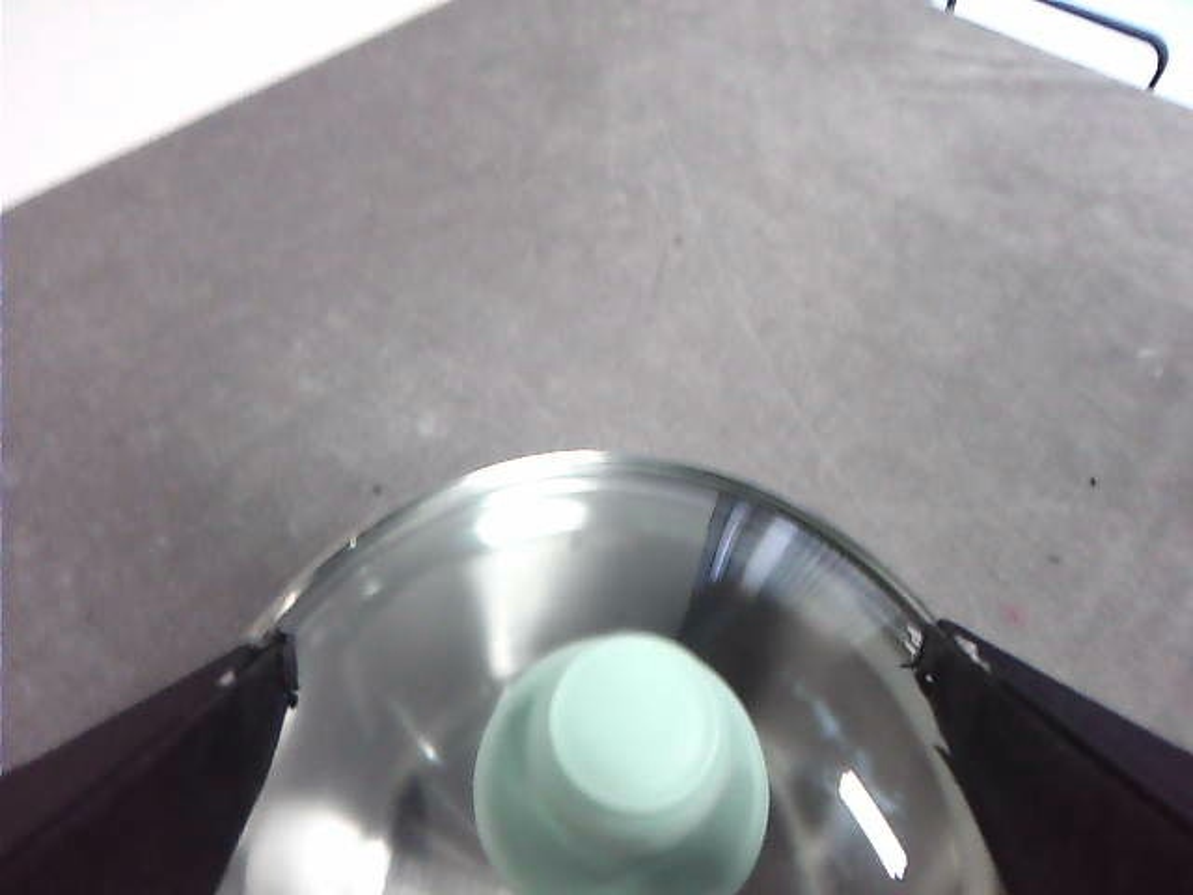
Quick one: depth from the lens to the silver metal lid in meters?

0.187 meters

